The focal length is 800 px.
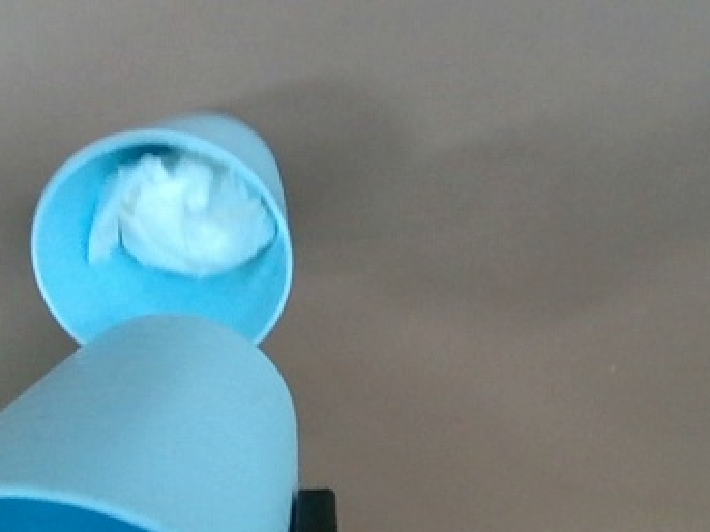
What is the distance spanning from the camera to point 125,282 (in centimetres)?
25.9

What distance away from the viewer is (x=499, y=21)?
284 millimetres

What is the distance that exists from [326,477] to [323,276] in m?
0.095

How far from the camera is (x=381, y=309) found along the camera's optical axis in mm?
326

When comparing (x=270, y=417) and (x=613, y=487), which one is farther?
(x=613, y=487)

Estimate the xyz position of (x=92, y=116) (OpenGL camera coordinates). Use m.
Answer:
(-0.098, 0.056, -0.296)

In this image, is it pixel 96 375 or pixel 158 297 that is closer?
pixel 96 375

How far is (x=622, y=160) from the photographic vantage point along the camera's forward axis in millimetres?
303

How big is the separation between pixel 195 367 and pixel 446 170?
17.5cm

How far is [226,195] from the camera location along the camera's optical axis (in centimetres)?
24.9

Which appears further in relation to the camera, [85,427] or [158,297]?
[158,297]

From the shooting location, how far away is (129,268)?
26.1 centimetres

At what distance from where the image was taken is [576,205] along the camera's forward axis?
0.310 m

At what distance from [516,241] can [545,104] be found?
0.054 metres

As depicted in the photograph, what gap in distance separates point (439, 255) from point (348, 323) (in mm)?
47

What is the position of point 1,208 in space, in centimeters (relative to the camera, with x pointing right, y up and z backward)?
(-13.8, 2.3, -30.9)

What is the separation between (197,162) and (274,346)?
111 mm

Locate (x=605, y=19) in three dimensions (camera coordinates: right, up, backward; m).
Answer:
(0.090, 0.088, -0.284)

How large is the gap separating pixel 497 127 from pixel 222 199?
111 millimetres

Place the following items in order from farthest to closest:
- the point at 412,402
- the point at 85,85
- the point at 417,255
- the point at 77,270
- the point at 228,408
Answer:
the point at 412,402
the point at 417,255
the point at 85,85
the point at 77,270
the point at 228,408

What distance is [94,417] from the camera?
12.7 cm

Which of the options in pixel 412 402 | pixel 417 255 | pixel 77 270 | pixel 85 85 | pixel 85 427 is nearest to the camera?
pixel 85 427

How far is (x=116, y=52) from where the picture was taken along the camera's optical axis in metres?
0.288
